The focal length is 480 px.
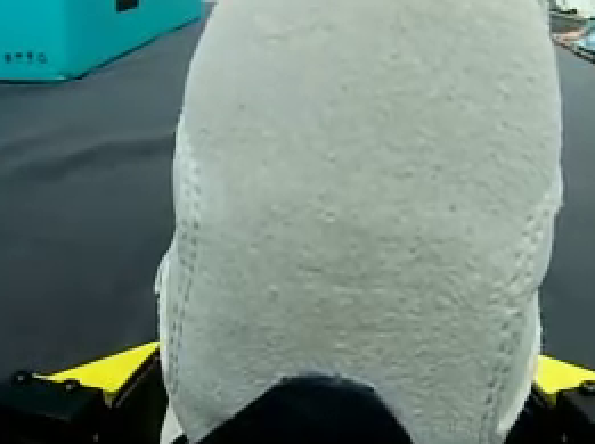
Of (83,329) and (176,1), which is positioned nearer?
(83,329)

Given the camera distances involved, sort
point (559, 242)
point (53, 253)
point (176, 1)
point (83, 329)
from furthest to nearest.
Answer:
point (176, 1)
point (559, 242)
point (53, 253)
point (83, 329)

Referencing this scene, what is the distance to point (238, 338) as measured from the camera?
7.0 cm

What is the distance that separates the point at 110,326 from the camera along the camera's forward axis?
6.00 inches

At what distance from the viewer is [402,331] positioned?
0.215 ft

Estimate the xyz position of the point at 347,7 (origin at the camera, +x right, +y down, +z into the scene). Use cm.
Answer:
(0.7, -2.9, 6.1)

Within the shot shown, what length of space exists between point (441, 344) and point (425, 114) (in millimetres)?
32

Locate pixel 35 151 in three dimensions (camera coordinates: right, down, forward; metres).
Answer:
(-0.160, -0.039, 0.260)

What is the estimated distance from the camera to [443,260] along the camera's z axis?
6.4 centimetres

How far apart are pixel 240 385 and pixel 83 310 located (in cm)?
10.9

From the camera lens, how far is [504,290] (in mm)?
64

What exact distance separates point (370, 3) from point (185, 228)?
0.139ft

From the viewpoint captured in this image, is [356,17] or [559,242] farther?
[559,242]

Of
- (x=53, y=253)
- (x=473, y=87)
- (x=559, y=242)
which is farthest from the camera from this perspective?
(x=559, y=242)

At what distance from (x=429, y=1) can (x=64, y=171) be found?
23.4cm

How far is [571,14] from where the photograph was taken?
7.816ft

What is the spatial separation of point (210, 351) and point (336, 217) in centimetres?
2.9

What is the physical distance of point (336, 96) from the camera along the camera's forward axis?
0.207 ft

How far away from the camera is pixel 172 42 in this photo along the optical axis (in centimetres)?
54.3

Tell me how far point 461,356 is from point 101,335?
12.3cm

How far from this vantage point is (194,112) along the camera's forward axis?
69 millimetres

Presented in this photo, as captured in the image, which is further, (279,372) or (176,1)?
(176,1)

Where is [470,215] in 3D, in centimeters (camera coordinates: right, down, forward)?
(2.3, -0.1, 6.3)
